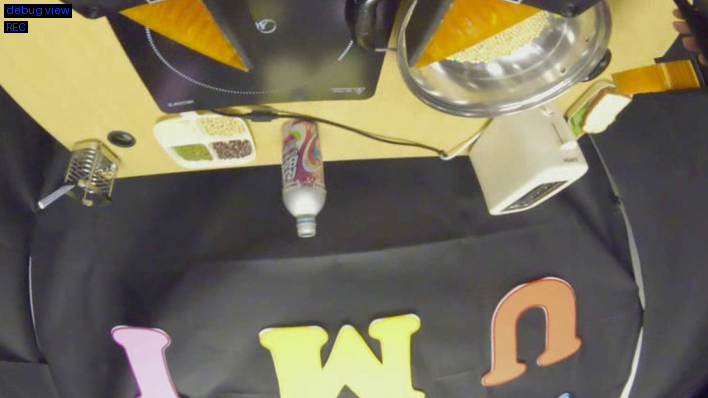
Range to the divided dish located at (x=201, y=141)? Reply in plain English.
About 45.1 cm.

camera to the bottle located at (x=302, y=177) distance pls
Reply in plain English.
Somewhere near 42.1 cm.

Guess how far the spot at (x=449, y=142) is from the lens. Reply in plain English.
Maybe 58.7 cm.

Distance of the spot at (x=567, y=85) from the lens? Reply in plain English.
Maybe 29.3 cm.

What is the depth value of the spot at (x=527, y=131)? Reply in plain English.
Somewhere near 41.1 cm.

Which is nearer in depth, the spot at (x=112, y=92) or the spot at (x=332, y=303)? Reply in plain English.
The spot at (x=112, y=92) is nearer the lens.

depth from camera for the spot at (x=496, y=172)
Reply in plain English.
The camera is 51.1 cm from the spot at (x=496, y=172).

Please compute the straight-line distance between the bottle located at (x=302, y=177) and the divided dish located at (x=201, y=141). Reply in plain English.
I get 20.0 cm.

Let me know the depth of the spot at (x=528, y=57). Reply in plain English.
Approximately 30.5 cm.

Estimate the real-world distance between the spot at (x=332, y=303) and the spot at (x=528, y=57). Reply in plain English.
Somewhere around 63.2 cm.

